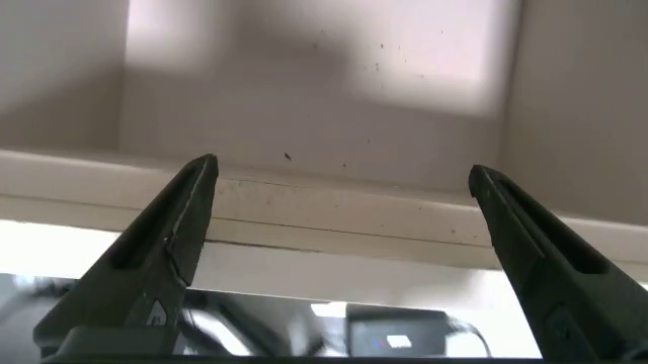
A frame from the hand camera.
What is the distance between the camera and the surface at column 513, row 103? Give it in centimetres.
27.5cm
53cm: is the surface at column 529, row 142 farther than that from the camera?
No
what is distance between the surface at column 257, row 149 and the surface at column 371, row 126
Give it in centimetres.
10.0cm
